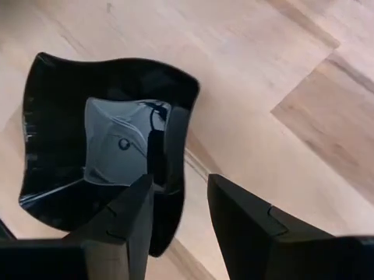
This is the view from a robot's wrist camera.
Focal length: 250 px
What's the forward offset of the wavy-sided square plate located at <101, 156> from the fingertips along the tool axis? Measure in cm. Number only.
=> 3.4
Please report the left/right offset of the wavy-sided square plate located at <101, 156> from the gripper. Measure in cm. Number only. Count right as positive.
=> -4.3
